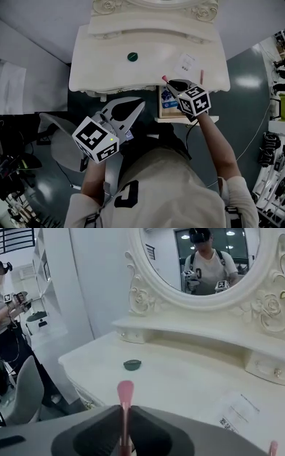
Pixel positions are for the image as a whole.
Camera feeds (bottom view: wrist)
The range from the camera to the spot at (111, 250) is 55 cm.
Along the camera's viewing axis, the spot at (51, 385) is 91 cm out.
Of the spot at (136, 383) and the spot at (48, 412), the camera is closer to the spot at (136, 383).
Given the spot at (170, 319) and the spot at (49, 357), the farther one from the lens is the spot at (49, 357).
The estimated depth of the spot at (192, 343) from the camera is 45 cm.
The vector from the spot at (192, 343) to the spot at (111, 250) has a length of 68 cm.
